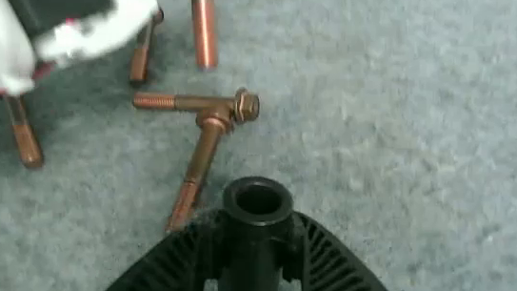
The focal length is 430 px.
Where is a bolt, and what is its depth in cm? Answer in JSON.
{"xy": [243, 106], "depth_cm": 22.9}
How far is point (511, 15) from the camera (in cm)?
28.3
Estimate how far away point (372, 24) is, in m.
0.288
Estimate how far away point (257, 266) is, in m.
0.117
